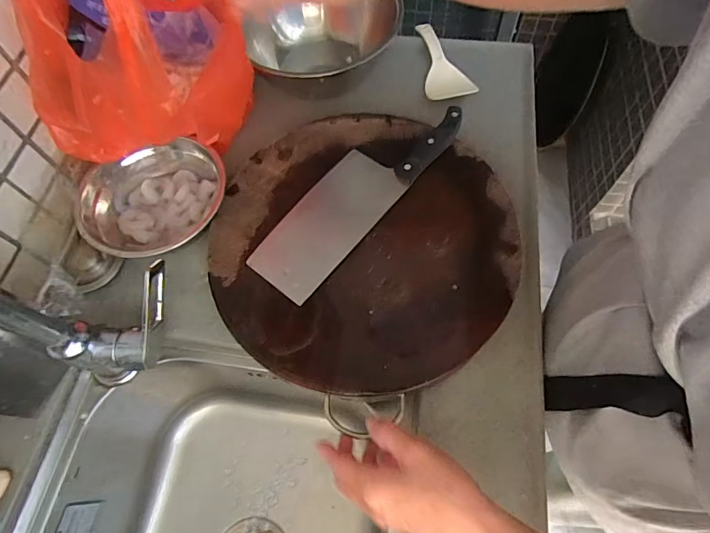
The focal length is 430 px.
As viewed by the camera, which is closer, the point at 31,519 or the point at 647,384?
the point at 647,384

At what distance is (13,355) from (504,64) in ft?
2.225

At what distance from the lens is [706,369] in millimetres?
209

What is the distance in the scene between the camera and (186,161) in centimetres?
55.2

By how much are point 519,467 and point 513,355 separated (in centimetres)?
10.4

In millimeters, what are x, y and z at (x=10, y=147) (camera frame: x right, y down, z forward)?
(-341, -118, 424)

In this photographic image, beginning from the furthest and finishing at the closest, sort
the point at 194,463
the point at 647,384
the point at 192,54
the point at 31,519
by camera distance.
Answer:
the point at 194,463
the point at 192,54
the point at 31,519
the point at 647,384

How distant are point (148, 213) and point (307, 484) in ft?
1.366

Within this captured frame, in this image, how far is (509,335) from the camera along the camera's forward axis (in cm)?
44.4

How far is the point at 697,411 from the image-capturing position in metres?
0.221

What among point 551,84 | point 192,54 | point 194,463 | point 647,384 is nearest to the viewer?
point 647,384

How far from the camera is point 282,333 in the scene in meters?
0.411

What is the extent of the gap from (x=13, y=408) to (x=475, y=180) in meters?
0.525

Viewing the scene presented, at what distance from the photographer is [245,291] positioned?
435mm

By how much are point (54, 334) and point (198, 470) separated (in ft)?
1.066

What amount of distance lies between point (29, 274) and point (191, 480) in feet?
1.124

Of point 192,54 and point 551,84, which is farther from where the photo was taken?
point 551,84

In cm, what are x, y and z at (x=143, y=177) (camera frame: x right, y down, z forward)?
(-26.7, -11.2, 54.1)

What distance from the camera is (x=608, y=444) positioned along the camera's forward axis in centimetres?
33.1

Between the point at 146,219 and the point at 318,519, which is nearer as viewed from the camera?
the point at 146,219

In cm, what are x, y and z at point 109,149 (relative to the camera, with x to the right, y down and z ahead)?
(-26.9, -12.8, 46.9)

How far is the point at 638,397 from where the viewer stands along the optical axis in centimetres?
28.5

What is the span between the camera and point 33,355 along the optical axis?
411 mm
